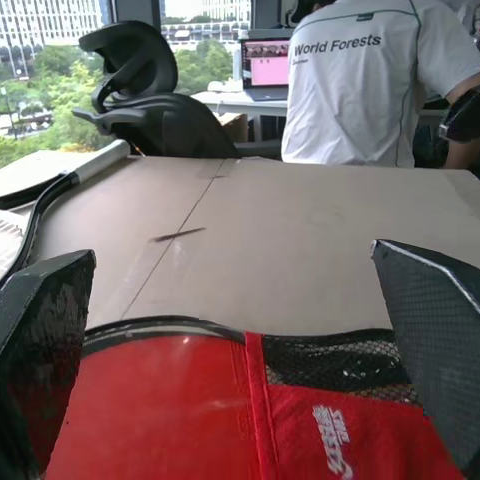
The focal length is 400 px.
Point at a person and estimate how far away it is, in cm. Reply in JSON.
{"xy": [369, 79], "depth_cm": 91.3}
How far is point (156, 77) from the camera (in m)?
0.70
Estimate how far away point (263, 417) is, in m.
0.22
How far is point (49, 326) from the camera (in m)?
0.07
